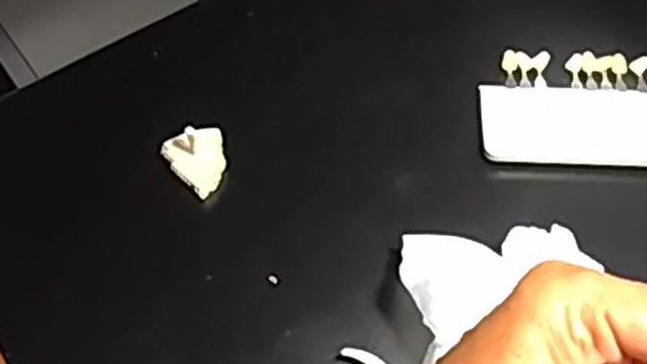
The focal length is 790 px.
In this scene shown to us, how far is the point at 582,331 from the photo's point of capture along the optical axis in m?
0.22

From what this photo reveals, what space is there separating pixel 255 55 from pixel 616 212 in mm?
220

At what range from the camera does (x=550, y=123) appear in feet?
1.33

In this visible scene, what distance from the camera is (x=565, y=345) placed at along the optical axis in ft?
0.73

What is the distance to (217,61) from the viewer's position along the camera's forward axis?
462mm

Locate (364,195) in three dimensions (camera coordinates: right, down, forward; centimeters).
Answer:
(2.1, 0.6, 39.2)

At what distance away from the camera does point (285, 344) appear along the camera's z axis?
1.172 ft

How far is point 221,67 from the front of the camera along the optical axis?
18.15 inches

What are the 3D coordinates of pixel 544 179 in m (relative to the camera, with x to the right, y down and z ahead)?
(0.114, -0.001, 0.398)

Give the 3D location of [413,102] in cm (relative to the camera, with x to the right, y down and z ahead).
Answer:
(4.9, -4.3, 42.2)

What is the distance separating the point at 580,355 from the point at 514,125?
0.654 ft

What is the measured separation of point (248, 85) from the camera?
1.498 feet

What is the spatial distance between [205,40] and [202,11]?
18 millimetres

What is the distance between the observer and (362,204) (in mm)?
389

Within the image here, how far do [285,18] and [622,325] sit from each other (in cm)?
30.2

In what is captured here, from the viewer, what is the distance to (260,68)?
1.511 ft

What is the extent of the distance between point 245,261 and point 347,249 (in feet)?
0.16
